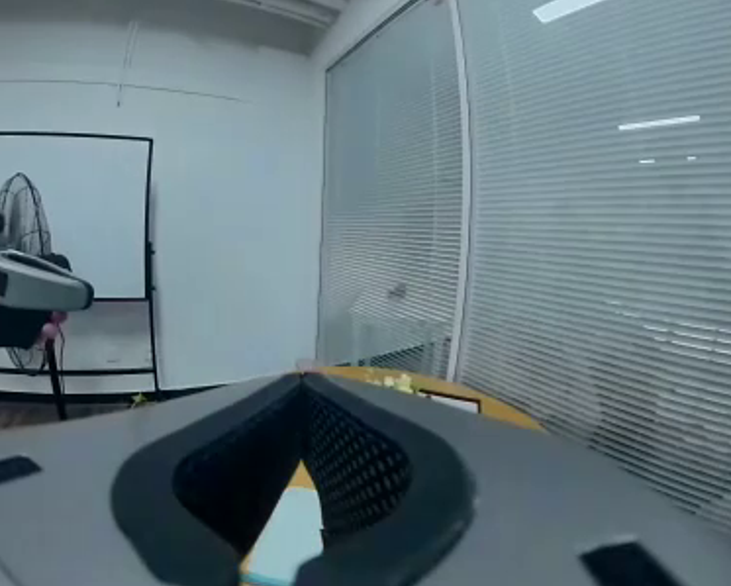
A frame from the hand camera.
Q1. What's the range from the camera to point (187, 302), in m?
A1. 1.810

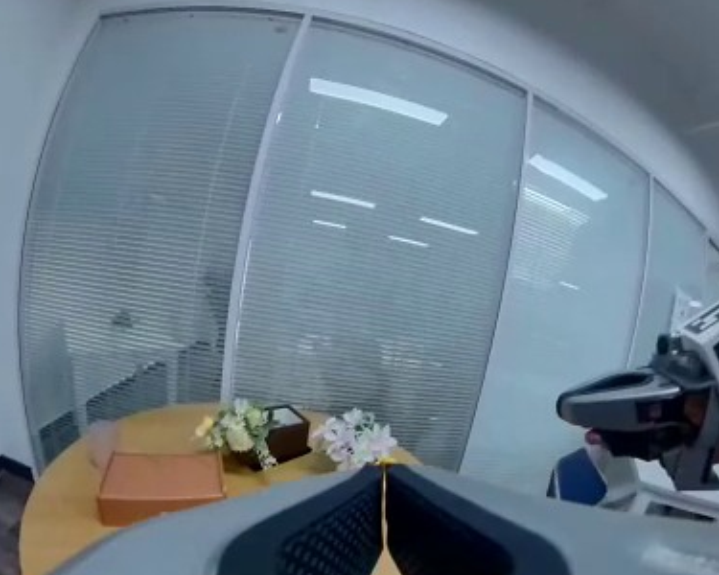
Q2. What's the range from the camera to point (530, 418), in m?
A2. 1.298

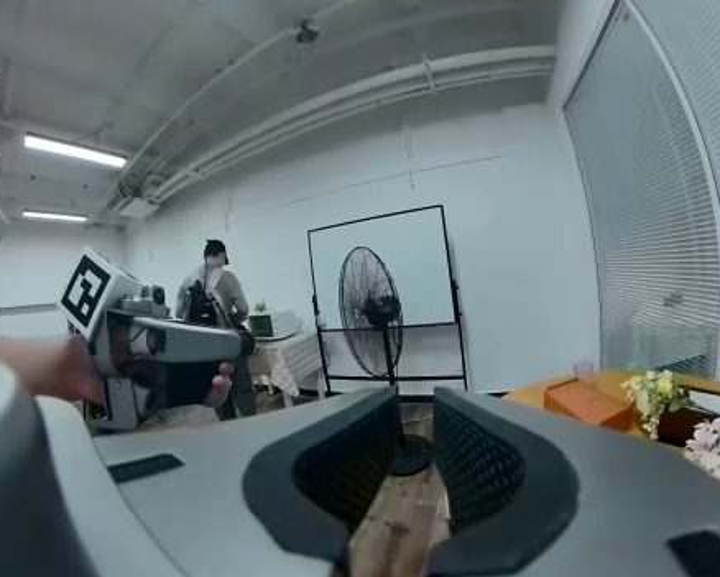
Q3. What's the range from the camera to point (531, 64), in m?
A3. 1.203

